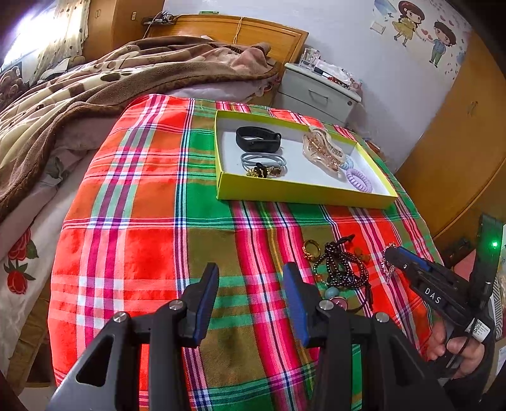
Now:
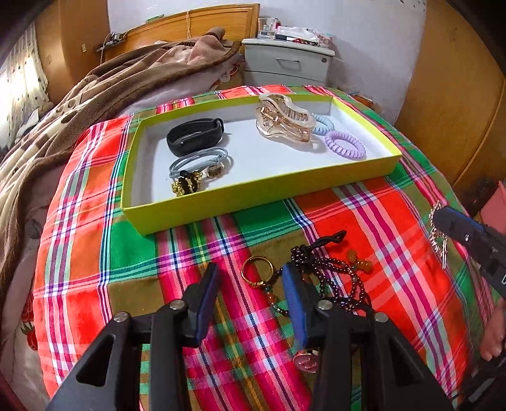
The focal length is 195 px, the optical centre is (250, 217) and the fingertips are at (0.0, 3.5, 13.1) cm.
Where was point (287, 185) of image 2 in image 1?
[322, 195]
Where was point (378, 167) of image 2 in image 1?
[378, 201]
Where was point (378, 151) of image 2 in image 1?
[381, 191]
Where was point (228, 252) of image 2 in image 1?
[287, 226]
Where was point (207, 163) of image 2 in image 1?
[273, 163]
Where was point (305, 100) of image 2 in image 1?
[336, 139]
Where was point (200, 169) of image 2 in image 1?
[268, 166]
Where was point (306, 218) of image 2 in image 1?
[332, 220]
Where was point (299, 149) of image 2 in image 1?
[329, 175]
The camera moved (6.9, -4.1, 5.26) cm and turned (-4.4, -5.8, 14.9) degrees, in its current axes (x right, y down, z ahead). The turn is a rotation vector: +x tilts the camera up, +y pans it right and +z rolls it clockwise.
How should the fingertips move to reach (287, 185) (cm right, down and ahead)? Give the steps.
Same point in image 1: (322, 195)
Lens distortion: too large to triangulate
Depth by eye: about 14.4 cm
Right of the camera = (x - centre x) * depth / focal length = (287 - 250) * 14.4 / 195 = 2.7 cm
Down from the camera = (y - centre y) * depth / focal length = (185 - 217) * 14.4 / 195 = -2.4 cm
Offset = (right, down, depth) - fingertips = (2.7, -2.4, 14.4) - (0.0, 3.5, 13.1) = (2.7, -5.9, 1.3) cm
Would closing now pinch that exact spot? no
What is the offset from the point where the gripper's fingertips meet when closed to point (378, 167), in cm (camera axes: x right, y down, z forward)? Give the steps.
Same point in image 1: (378, 201)
Lens distortion: too large to triangulate
Depth by eye: about 16.4 cm
Right of the camera: about 13.1 cm
Down from the camera: about -5.2 cm
Offset = (right, down, depth) - fingertips = (13.1, -5.2, 16.4) - (0.0, 3.5, 13.1) = (13.1, -8.7, 3.3) cm
Would closing now pinch that exact spot? no
